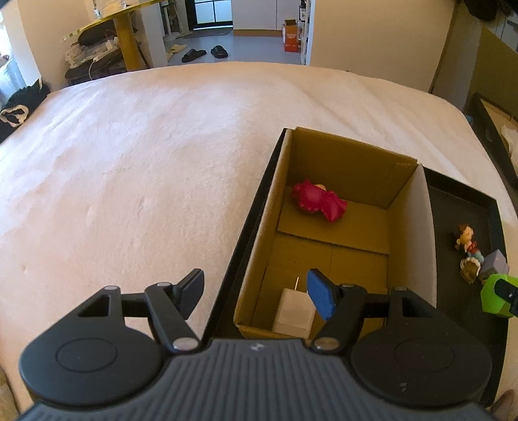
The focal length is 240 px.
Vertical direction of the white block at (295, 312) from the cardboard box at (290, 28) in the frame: down
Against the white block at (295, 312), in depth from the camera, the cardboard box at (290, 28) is farther.
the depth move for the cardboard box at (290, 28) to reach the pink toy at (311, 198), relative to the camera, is closer
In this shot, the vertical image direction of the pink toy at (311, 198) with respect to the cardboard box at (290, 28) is down.
